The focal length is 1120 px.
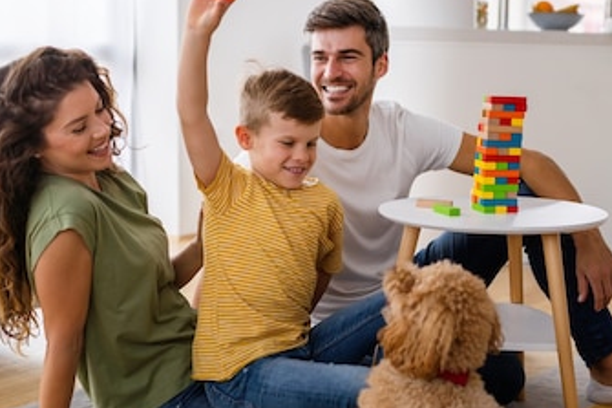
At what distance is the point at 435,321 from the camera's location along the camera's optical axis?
145 cm

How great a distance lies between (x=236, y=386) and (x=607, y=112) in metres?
2.72

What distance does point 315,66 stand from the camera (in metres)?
2.24

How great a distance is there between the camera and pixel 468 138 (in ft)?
7.88

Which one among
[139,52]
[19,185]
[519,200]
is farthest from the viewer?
[139,52]

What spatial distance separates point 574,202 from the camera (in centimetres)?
231

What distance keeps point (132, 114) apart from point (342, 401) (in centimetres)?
321

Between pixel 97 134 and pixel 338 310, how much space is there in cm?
61

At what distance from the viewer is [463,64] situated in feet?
13.5

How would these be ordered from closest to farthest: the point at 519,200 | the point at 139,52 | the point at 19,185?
the point at 19,185
the point at 519,200
the point at 139,52

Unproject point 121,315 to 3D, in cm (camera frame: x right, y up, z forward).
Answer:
(-31, -19, 192)

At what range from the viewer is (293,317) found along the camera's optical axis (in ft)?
6.52

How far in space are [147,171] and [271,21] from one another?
884 mm

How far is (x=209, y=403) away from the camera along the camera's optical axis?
198 cm

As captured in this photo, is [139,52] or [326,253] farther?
[139,52]

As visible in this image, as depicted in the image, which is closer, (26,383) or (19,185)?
(19,185)

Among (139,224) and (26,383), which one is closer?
(139,224)

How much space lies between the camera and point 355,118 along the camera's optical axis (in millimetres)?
2256

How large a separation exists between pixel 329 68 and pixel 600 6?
17.4 feet

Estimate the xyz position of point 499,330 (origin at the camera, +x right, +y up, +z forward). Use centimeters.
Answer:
(26, -17, 152)

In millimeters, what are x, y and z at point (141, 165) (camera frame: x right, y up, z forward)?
(-705, 165, 4938)

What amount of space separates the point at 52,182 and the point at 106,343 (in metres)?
0.28

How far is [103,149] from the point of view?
1.93 metres
